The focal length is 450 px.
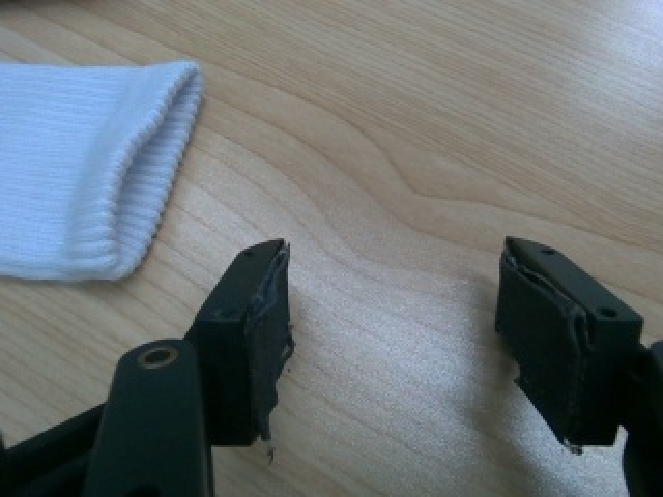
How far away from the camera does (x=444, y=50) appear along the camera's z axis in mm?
148

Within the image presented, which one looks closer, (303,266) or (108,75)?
(303,266)

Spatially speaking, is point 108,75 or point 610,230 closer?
point 610,230

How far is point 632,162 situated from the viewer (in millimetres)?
125

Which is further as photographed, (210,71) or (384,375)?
(210,71)

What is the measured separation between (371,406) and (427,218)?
51 mm

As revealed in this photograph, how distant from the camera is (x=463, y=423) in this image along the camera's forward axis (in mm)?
99

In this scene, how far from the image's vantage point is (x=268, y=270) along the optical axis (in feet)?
0.271

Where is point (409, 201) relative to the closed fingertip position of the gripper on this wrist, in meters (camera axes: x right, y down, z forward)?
(0.007, -0.019, 0.013)

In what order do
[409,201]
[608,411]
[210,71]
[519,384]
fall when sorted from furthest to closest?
[210,71]
[409,201]
[519,384]
[608,411]

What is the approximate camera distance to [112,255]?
11.3 centimetres

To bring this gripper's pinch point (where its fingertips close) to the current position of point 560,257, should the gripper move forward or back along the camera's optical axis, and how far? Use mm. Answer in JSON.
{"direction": "back", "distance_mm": 31}

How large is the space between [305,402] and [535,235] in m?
0.073

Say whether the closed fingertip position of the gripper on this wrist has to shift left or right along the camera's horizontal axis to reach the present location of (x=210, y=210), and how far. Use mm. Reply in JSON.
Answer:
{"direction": "left", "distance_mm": 48}

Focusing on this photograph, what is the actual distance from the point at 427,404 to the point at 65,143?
0.125 meters

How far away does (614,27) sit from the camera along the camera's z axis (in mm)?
148

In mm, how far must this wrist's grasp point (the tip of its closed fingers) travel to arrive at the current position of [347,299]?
13

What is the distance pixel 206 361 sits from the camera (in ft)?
0.227

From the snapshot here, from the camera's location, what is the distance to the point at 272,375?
8.1 cm

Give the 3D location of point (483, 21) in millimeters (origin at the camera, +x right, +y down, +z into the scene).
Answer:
(53, -79, 153)

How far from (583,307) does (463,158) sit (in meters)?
0.073

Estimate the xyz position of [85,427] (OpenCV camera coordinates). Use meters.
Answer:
(-0.034, 0.025, 0.063)

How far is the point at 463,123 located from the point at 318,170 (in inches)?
1.84

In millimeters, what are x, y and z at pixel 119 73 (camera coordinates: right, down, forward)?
(-65, -54, 142)

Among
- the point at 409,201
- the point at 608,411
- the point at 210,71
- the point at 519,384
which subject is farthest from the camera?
the point at 210,71

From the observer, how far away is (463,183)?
0.126 metres

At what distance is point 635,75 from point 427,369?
0.387ft
